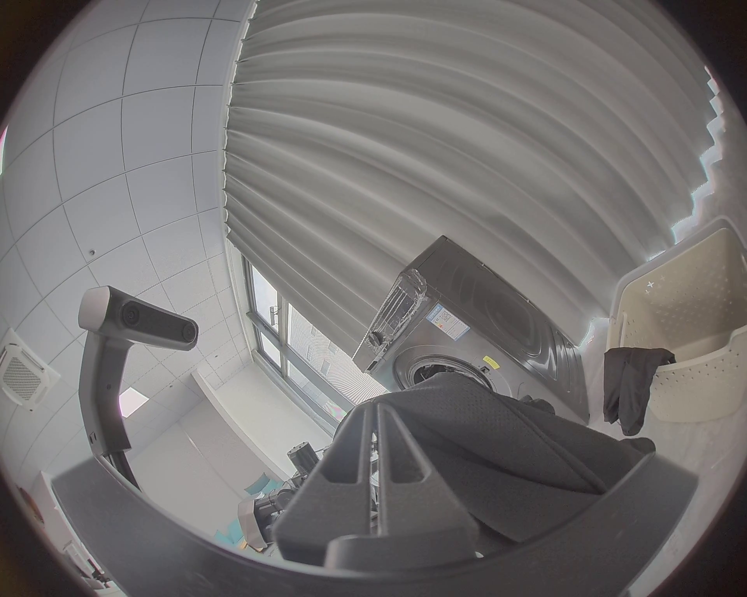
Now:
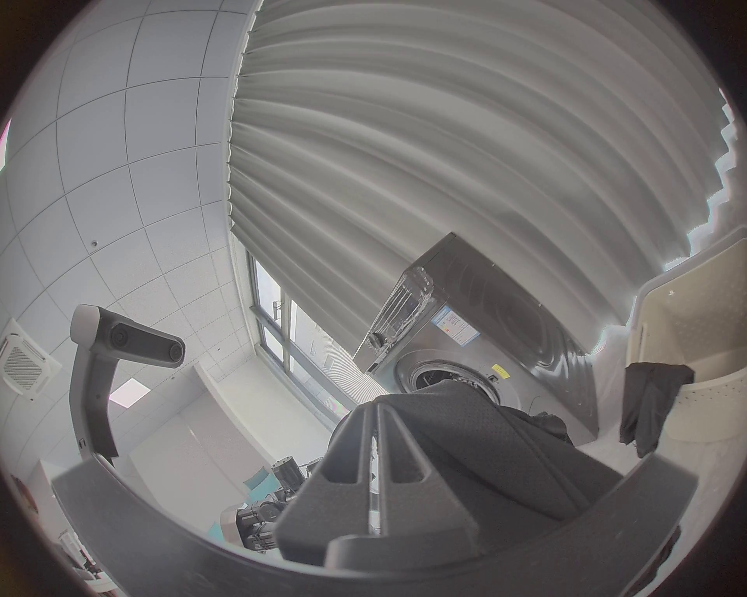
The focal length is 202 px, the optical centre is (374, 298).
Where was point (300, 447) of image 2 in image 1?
hidden
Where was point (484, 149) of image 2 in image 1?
[472, 157]
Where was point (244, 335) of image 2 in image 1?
[241, 341]
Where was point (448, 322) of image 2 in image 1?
[441, 319]
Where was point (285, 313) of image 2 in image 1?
[282, 318]
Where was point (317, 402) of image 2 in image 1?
[316, 406]
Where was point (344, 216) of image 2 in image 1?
[339, 221]
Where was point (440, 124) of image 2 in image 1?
[430, 134]
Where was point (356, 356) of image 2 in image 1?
[355, 355]
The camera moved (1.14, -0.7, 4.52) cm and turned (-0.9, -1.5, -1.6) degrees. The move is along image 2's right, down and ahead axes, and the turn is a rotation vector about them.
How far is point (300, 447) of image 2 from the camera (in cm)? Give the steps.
Match in image 1: hidden, so can't triangulate
Estimated depth ≈ 312.9 cm
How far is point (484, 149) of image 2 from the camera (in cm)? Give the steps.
Match in image 1: (472, 157)
Lens distortion: too large to triangulate
Estimated depth ≈ 58.5 cm
